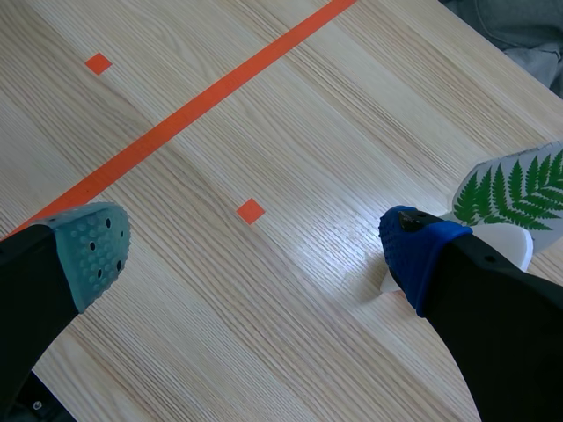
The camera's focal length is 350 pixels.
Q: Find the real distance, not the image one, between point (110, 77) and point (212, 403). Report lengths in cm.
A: 32.0
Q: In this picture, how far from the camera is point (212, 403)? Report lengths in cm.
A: 26.9
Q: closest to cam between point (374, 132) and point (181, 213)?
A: point (181, 213)
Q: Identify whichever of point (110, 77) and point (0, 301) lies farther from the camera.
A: point (110, 77)
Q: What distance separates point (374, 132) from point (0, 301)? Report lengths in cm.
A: 35.9
